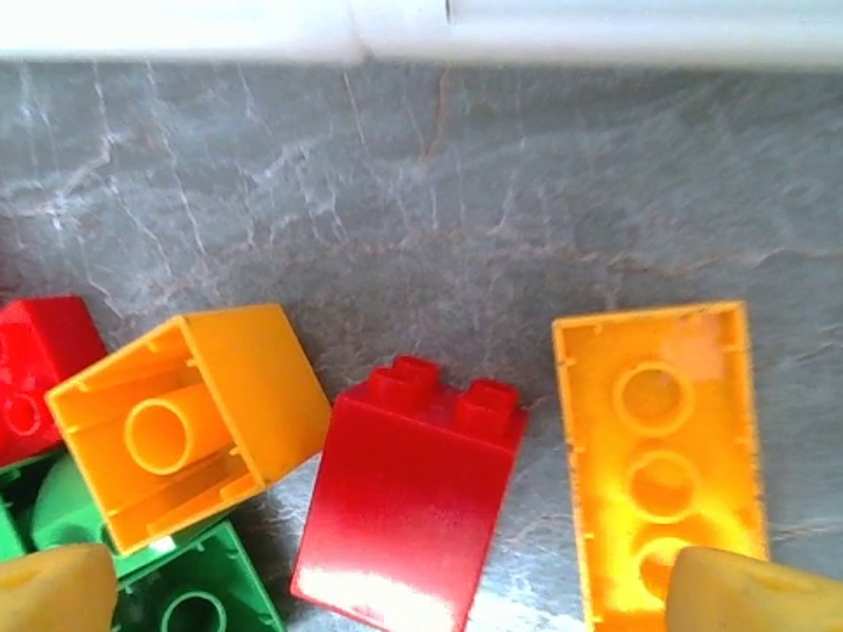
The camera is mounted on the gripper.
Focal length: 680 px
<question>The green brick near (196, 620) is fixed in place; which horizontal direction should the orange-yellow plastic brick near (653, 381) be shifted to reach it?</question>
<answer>Left</answer>
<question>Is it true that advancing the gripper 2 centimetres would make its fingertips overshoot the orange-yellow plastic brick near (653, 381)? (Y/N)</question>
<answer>N</answer>
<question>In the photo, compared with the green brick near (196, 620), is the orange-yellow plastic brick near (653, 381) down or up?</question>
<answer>Up</answer>
